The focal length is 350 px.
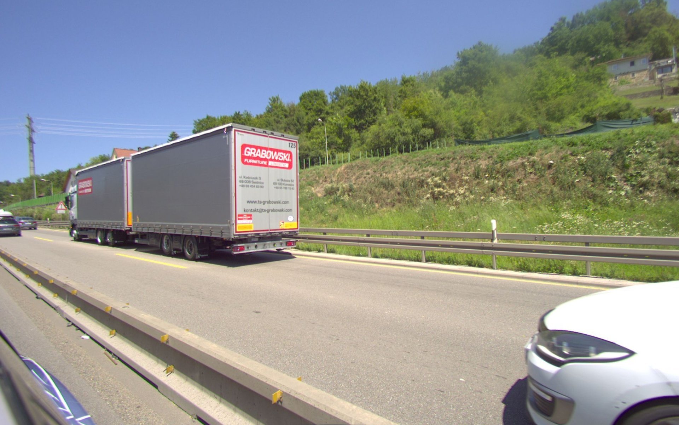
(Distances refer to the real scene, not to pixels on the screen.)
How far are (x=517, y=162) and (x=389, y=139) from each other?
70.4ft

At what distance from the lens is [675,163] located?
17.4 metres

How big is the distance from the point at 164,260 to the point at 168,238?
0.99 meters

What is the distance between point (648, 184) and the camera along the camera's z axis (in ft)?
54.8

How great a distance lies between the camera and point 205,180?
428 inches

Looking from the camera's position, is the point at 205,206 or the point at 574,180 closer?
the point at 205,206

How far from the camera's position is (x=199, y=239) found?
11.4 m

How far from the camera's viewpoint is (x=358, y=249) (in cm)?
1425

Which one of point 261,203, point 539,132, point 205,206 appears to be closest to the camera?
point 261,203

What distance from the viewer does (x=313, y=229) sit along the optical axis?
35.2 feet

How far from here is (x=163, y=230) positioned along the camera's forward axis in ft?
42.5

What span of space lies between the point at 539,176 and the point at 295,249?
16.9 m

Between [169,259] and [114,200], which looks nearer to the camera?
[169,259]

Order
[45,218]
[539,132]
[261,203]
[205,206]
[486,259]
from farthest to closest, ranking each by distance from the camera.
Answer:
[45,218], [539,132], [205,206], [486,259], [261,203]

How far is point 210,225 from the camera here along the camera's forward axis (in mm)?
10673

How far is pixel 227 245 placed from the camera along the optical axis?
434 inches

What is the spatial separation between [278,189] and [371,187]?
17.6 metres

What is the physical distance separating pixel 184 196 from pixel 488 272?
31.3ft

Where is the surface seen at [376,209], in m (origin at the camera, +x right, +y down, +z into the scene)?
(2.87, -0.09, 24.06)

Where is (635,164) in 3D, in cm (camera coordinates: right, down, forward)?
(1557, -234, 1823)

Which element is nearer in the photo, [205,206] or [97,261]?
[205,206]

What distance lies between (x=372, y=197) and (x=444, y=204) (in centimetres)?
582

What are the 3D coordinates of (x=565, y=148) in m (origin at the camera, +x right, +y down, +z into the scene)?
(14.30, -3.76, 21.80)
